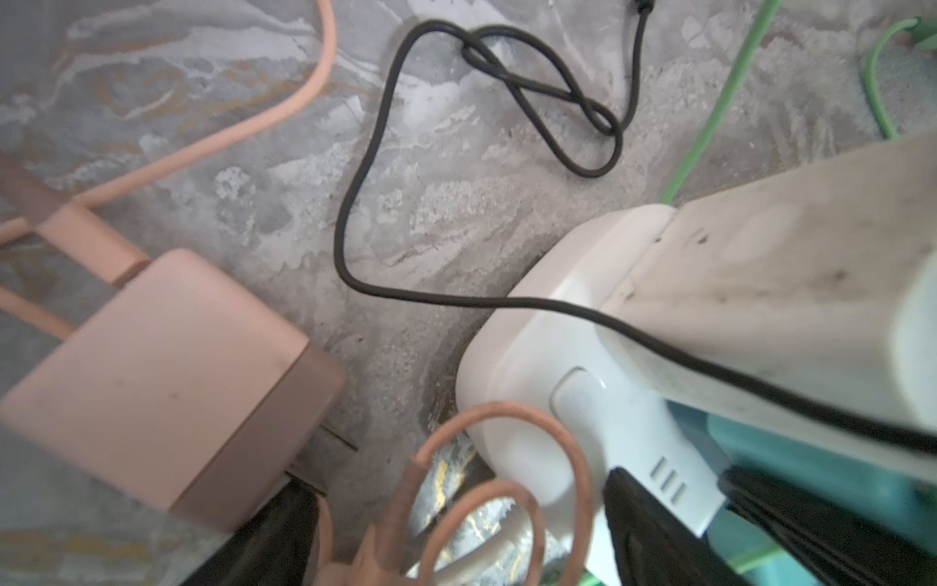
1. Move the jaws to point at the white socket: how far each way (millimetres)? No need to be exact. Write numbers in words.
right by eighteen millimetres, up by thirty-five millimetres
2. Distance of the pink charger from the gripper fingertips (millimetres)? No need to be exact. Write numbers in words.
seventy-six millimetres
